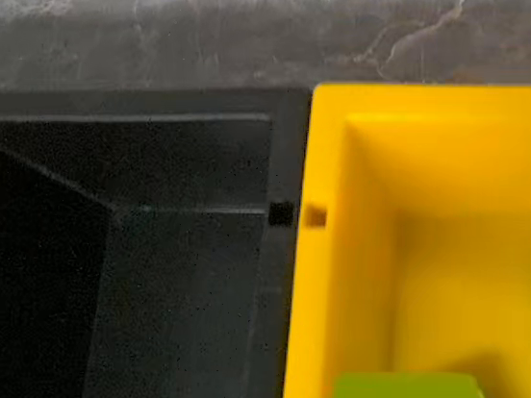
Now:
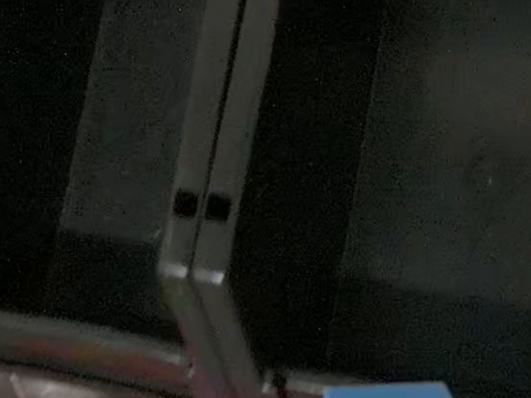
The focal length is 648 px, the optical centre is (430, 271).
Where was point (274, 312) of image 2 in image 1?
out of view
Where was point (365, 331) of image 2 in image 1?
out of view
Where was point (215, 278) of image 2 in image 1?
out of view
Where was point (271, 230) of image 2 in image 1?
out of view
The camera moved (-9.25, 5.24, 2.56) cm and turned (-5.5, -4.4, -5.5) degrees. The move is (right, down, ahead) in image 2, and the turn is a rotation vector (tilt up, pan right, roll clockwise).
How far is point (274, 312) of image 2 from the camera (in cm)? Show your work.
In image 1: out of view, so can't triangulate
Estimated depth ≈ 18.4 cm
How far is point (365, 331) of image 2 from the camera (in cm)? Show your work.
In image 1: out of view, so can't triangulate
Estimated depth ≈ 22.6 cm
